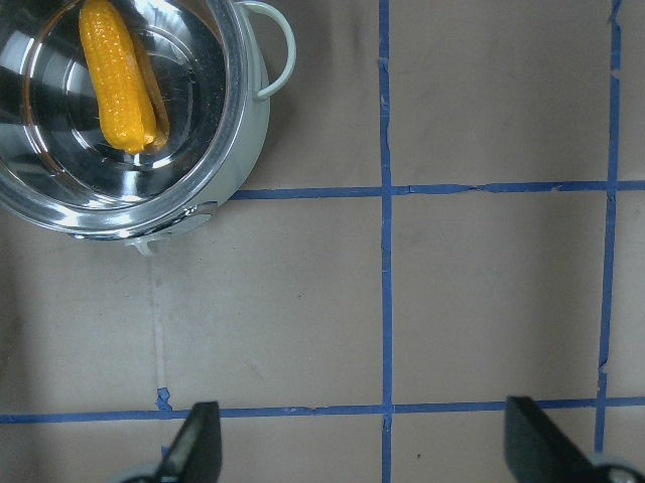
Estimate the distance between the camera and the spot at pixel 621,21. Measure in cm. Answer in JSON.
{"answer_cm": 46.8}
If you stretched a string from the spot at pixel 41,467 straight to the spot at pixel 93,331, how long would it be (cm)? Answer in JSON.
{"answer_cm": 17.1}
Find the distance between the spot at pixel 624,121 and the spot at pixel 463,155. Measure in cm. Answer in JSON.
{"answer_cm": 17.0}
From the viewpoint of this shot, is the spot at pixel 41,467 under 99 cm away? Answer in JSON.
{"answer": true}
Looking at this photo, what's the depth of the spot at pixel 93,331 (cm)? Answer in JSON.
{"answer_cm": 50.1}
